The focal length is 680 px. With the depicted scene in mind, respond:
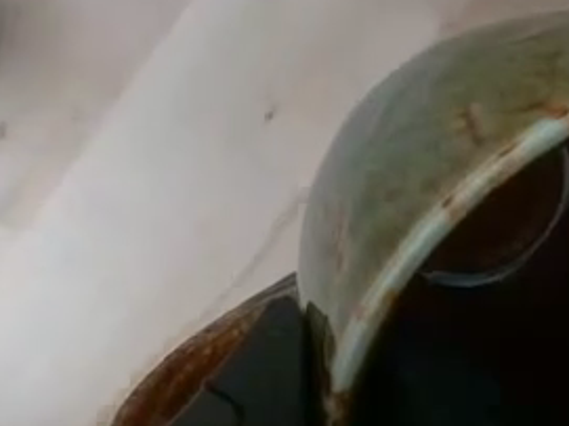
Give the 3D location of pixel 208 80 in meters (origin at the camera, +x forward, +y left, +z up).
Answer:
(0.297, 0.033, 0.058)

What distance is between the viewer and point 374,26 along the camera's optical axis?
29.5 centimetres

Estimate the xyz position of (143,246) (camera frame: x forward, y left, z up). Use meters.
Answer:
(0.316, 0.066, -0.016)

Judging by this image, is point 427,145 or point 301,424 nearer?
point 301,424

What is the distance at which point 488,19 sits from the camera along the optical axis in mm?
298

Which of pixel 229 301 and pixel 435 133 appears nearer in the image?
pixel 435 133

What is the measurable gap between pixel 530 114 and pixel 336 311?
33 millimetres

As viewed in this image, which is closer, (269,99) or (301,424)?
(301,424)

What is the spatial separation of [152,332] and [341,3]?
0.578 ft

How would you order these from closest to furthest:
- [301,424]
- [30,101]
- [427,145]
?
[301,424] < [427,145] < [30,101]

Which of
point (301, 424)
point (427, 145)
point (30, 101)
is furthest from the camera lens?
point (30, 101)

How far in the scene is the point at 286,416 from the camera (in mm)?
68

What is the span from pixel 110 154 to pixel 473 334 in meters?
0.192

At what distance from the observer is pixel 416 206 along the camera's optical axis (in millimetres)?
81

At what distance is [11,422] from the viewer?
0.336m

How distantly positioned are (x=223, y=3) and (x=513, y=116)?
22.7 cm

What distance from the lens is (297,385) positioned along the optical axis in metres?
0.075

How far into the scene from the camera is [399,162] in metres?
0.094

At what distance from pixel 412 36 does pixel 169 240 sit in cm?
14.3

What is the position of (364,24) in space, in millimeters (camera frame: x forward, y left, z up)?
(295, -34, 82)

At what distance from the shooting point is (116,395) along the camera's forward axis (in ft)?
1.101

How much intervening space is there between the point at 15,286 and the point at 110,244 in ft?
0.164

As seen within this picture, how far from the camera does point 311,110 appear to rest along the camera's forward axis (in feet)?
0.995
